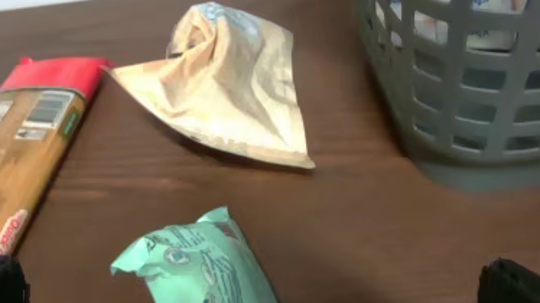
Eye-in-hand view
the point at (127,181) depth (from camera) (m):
0.344
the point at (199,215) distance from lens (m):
0.315
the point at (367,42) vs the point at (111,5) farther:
point at (111,5)
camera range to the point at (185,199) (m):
0.327
